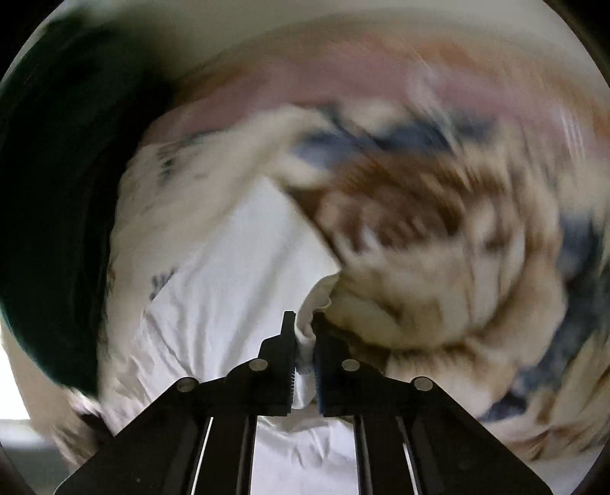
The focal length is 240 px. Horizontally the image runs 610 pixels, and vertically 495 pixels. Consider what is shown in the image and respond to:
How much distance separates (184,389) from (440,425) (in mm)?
80

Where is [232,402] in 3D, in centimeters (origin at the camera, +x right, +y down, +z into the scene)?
(-2.2, 4.5, 6.0)

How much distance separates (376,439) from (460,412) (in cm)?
2.8

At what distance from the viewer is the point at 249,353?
145mm

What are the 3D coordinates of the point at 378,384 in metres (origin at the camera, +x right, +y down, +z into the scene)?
(0.025, 0.043, 0.067)

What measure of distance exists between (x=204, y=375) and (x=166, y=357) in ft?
0.180

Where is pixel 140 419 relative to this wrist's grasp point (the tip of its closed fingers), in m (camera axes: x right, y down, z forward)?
(-0.050, 0.013, -0.085)

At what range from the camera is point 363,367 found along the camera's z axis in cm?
7.5

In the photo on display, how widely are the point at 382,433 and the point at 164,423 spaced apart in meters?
0.062

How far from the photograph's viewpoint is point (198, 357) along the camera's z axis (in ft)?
0.530

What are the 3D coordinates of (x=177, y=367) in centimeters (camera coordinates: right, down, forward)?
(-11.3, 10.0, 17.0)

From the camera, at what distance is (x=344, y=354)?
0.274ft

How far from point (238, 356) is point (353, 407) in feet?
0.361

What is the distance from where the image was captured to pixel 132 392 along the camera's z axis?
20.7 centimetres

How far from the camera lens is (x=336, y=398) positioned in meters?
0.063

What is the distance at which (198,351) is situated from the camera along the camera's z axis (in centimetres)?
16.2

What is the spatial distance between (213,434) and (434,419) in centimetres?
6.3

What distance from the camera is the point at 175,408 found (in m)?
0.053

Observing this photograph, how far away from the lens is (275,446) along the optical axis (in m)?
0.128
